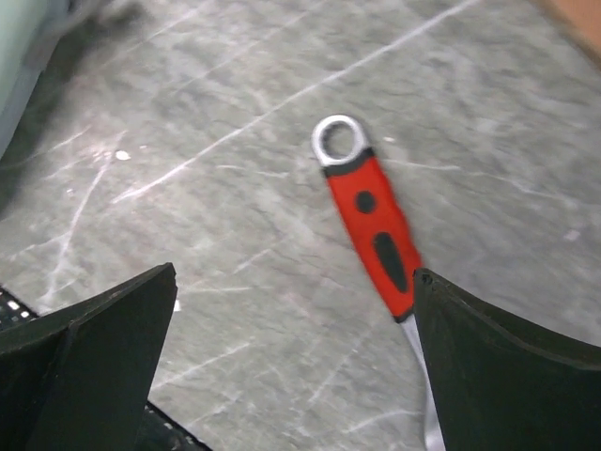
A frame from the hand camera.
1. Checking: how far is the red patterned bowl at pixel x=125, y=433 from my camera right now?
I can't find the red patterned bowl in this picture.
